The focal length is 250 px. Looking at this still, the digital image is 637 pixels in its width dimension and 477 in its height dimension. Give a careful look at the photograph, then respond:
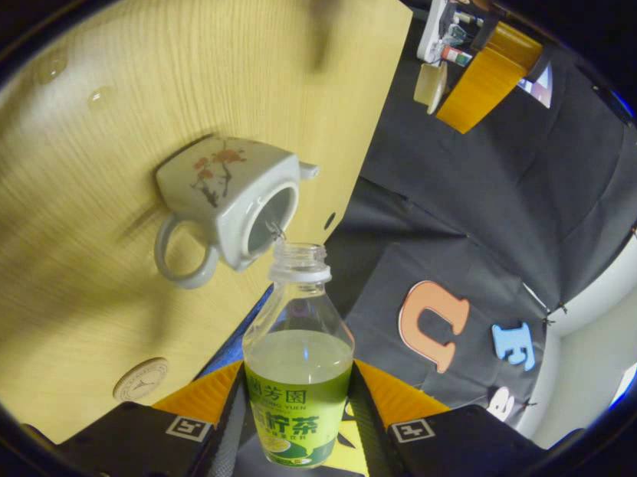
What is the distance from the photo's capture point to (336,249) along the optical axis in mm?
799

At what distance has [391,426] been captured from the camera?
61 mm

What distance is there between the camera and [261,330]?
11.0cm

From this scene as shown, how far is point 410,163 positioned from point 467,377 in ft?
3.053

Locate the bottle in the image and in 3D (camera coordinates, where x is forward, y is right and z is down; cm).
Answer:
(297, 373), at (9.6, -0.9, 6.9)

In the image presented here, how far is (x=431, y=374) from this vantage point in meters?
0.619

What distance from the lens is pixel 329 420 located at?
0.097 metres

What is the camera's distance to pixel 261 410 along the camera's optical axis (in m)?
0.098

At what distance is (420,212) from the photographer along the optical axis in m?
0.984

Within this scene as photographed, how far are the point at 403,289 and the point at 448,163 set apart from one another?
54.6 centimetres

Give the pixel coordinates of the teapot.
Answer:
(229,197)

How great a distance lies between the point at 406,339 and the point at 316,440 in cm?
67.8

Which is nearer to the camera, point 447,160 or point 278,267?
point 278,267

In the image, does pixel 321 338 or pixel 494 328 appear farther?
pixel 494 328

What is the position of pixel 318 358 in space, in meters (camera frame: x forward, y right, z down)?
(0.101, 0.001, 0.063)

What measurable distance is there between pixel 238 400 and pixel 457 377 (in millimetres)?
888

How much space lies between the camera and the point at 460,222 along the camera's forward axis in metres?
0.891

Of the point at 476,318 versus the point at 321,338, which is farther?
the point at 476,318

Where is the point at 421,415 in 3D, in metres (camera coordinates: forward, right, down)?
(0.069, 0.044, 0.080)
